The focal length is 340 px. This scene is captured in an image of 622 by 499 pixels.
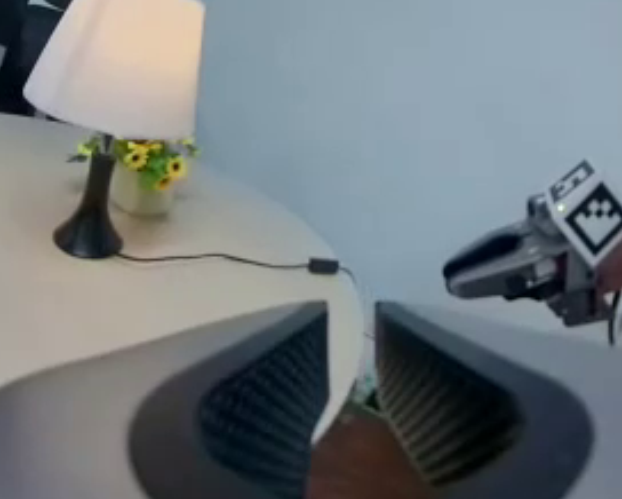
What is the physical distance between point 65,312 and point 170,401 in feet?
1.23

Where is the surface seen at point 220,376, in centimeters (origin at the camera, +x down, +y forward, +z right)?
(2.8, 7.7, -1.9)

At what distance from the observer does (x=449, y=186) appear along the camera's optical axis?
3.327ft

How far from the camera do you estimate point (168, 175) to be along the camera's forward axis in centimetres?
52.0

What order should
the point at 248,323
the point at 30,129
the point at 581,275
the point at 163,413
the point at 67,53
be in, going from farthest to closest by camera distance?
the point at 30,129 → the point at 581,275 → the point at 67,53 → the point at 248,323 → the point at 163,413

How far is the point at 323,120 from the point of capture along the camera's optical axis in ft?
3.56

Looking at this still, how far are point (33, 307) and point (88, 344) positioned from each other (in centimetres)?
7.5

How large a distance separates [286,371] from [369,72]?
1.08 m

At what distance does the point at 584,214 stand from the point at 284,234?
60.3cm

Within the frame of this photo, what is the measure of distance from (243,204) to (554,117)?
3.051 feet

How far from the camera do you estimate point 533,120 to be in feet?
2.81

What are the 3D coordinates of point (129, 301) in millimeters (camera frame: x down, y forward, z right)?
(72, 416, -220)

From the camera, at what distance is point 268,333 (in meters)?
0.10

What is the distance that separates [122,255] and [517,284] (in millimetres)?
513

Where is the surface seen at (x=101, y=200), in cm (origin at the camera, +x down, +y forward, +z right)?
(-5.1, 42.8, -27.9)

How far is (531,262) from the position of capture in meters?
0.33

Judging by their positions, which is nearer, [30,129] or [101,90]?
[101,90]

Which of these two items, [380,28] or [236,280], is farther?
[380,28]

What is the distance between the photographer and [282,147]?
1.16 m

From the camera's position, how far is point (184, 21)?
0.31m

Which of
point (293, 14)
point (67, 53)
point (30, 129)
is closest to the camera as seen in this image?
point (67, 53)

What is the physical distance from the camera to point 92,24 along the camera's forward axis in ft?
0.86

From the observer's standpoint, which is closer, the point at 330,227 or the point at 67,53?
the point at 67,53
